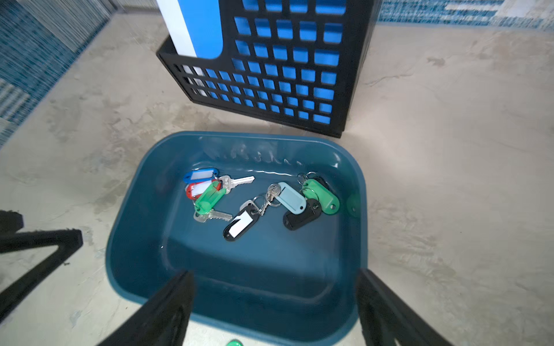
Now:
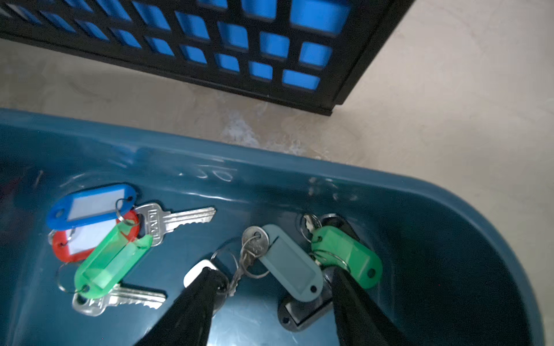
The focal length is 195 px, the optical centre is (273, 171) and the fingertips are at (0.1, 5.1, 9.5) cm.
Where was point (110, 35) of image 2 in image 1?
[241, 101]
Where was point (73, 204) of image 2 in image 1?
[193, 174]
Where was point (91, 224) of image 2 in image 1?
[201, 183]
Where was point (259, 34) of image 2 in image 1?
[302, 101]
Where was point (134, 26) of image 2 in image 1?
[253, 97]
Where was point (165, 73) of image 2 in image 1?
[259, 116]
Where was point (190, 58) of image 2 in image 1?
[272, 110]
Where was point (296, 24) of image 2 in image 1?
[316, 97]
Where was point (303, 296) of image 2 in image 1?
[296, 211]
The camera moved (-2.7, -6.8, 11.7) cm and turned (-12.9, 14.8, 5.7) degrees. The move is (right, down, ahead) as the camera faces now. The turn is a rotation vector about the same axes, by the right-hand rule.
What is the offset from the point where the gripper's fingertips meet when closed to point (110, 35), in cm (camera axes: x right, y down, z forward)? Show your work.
In image 1: (241, 101)
Lens distortion: small
Corrected for the turn = (241, 101) rotated by (12.9, -14.8, -5.7) degrees = (167, 44)
Shift in x = 167 - 110 = 57 px
Pixels from centre = 167 - 273 = -106 px
Depth = (focal length * move right - pixels from centre * move ahead) / shift = (195 * (-2.7) - (-106) * 11.7) / 57 = (-526.5 - (-1240.2)) / 57 = 713.7 / 57 = 12.5 cm
Right of the camera ≈ -10.5 cm
Down from the camera ≈ -8.1 cm
Offset = (right, down, depth) - fingertips = (-10.5, -8.1, 12.5) - (0.1, 5.1, 9.5) = (-10.6, -13.2, 3.0) cm
Would the fingertips close on that exact spot? no
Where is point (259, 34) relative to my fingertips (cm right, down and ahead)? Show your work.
In image 1: (302, 101)
Lens distortion: small, but non-square pixels can throw off triangulation
Estimated depth ≈ 9.4 cm
Right of the camera ≈ -0.7 cm
Down from the camera ≈ -6.1 cm
Offset = (right, down, depth) - fingertips = (-0.7, -6.1, 9.4) - (0.1, 5.1, 9.5) = (-0.8, -11.2, -0.1) cm
Would the fingertips close on that exact spot? no
